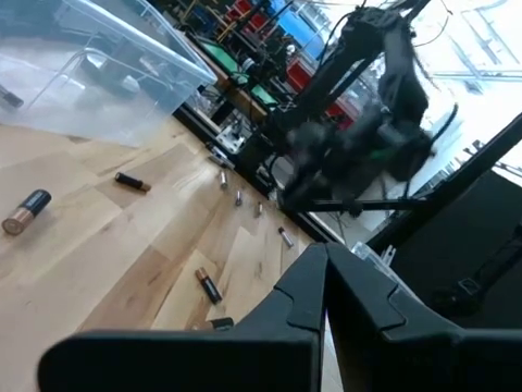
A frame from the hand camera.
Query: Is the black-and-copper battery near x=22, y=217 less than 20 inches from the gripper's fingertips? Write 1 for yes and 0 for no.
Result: 1
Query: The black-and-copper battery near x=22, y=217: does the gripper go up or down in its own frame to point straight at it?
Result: down
